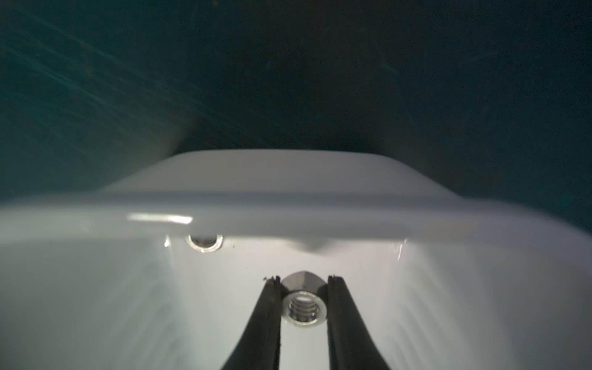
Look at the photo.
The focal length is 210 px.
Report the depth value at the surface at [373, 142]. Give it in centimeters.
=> roughly 9.3 cm
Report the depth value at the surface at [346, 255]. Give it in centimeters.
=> roughly 11.7 cm
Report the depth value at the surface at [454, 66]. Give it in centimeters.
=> roughly 8.3 cm
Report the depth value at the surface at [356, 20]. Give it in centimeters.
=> roughly 7.7 cm
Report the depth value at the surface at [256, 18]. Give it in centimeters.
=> roughly 7.6 cm
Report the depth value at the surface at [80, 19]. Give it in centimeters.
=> roughly 7.5 cm
